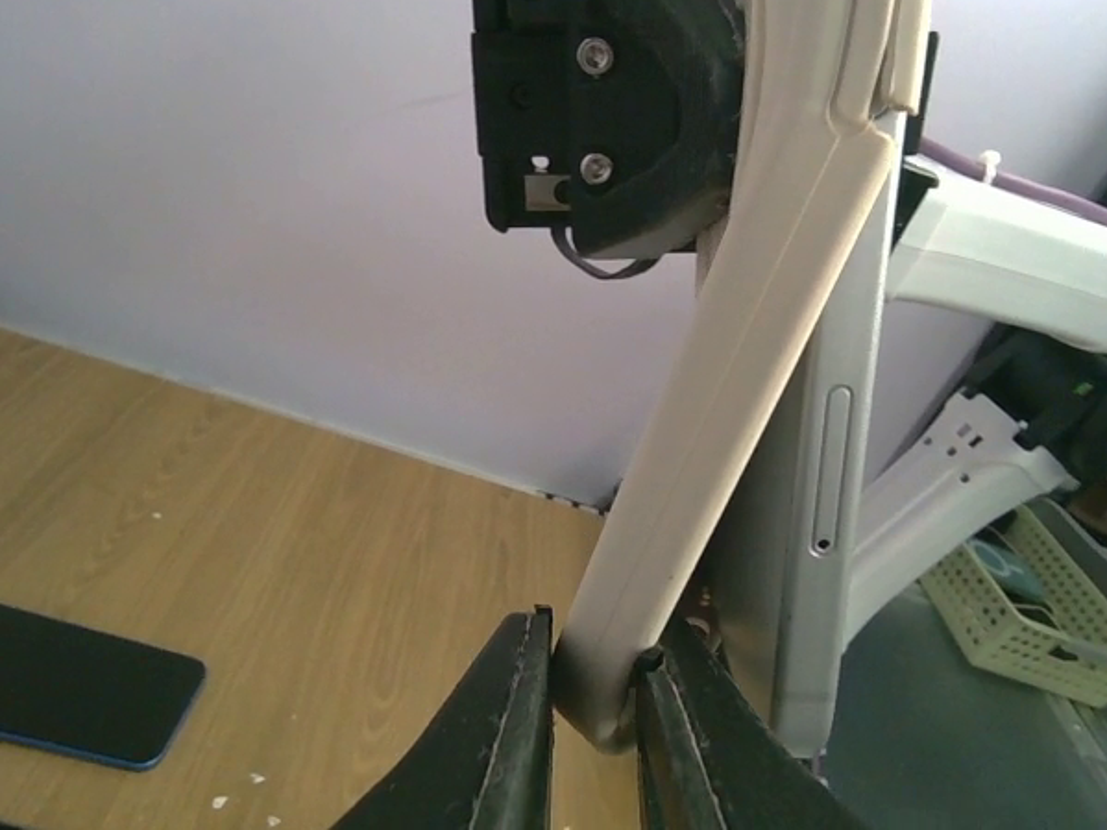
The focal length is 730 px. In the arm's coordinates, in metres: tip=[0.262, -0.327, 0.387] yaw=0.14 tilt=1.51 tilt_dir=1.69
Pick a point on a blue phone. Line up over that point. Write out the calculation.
Blue phone: at (93, 695)
Going straight down, the gripper lands at: (594, 653)
Gap right in the picture ≈ -0.163 m
Gap up in the picture ≈ 0.208 m, ignoring height (the point only appears below the landing spot because of the viewpoint)
Picture right, in the arm's axes = (cos(yaw), sin(yaw)) = (cos(0.14), sin(0.14)) = (0.990, 0.140)
Picture up, in the arm's axes = (-sin(yaw), cos(yaw)) = (-0.140, 0.990)
Move = gap right × picture right + gap up × picture up = -0.163 × (0.990, 0.140) + 0.208 × (-0.140, 0.990) = (-0.190, 0.183) m
Goal = tip + move = (0.262, -0.327) + (-0.190, 0.183) = (0.072, -0.144) m
Distance to move = √((-0.190)² + 0.183²) = 0.264 m
Lined up already (within 0.02 m)? 0.264 ≥ 0.02, so no
